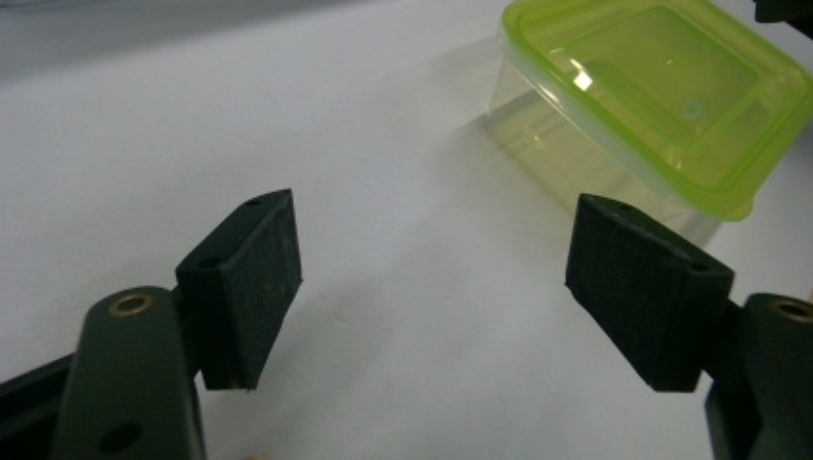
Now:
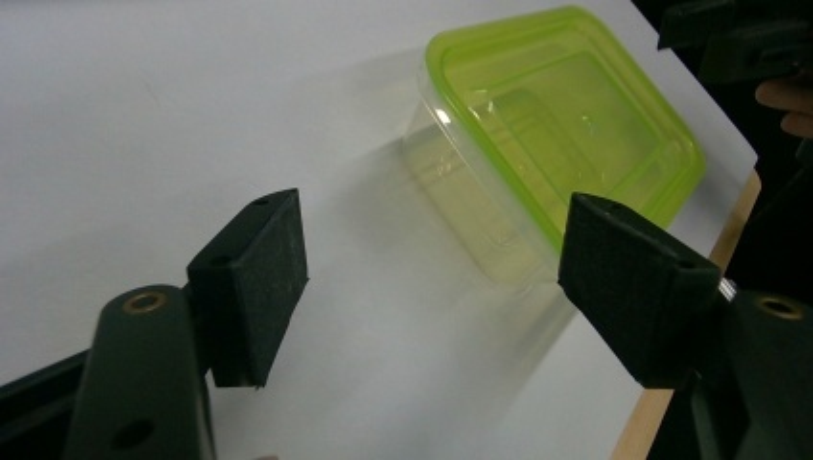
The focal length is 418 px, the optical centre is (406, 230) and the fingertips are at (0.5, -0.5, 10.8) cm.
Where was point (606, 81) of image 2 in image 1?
[688, 27]
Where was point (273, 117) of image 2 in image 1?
[364, 111]
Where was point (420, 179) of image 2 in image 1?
[508, 147]
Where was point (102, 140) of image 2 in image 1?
[233, 141]
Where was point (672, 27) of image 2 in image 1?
out of view
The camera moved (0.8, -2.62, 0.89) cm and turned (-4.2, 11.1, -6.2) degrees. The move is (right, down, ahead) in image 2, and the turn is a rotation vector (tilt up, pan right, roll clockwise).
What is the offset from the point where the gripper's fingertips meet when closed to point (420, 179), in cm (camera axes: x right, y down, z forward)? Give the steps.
In image 1: (508, 147)
Lens distortion: small
With the camera's turn undone = (508, 147) rotated by (4.2, -11.1, 6.2) degrees = (436, 125)
Shift in y = 125 - 179 = -54 px
Pixels from centre = 125 - 230 = -105 px
Depth = (focal length * move down - pixels from centre * move ahead) / shift = (418 * (-2.62) - (-105) * 0.89) / (-54) = (-1095.16 - (-93.45)) / (-54) = -1001.71 / (-54) = 18.6 cm
Right of the camera = (x - centre x) * depth / focal length = (420 - 406) * 18.6 / 418 = 0.6 cm
Down from the camera = (y - centre y) * depth / focal length = (179 - 230) * 18.6 / 418 = -2.3 cm
From the fingertips = (right, down, depth) - fingertips = (0.6, -2.3, 18.6) - (0.5, -0.5, 10.8) = (0.1, -1.8, 7.8) cm
Would the fingertips close on that exact spot? no
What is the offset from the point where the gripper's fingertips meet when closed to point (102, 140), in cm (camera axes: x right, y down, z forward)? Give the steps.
In image 1: (233, 141)
Lens distortion: small
With the camera's turn undone = (233, 141) rotated by (4.2, -11.1, 6.2) degrees = (138, 71)
Shift in y = 71 - 140 = -69 px
Pixels from centre = 71 - 230 = -159 px
Depth = (focal length * move down - pixels from centre * move ahead) / shift = (418 * (-2.62) - (-159) * 0.89) / (-69) = (-1095.16 - (-141.51)) / (-69) = -953.65 / (-69) = 13.8 cm
Right of the camera = (x - centre x) * depth / focal length = (102 - 406) * 13.8 / 418 = -10.0 cm
Down from the camera = (y - centre y) * depth / focal length = (140 - 230) * 13.8 / 418 = -3.0 cm
From the fingertips = (right, down, depth) - fingertips = (-10.0, -3.0, 13.8) - (0.5, -0.5, 10.8) = (-10.5, -2.5, 3.0) cm
Would the fingertips close on that exact spot? no
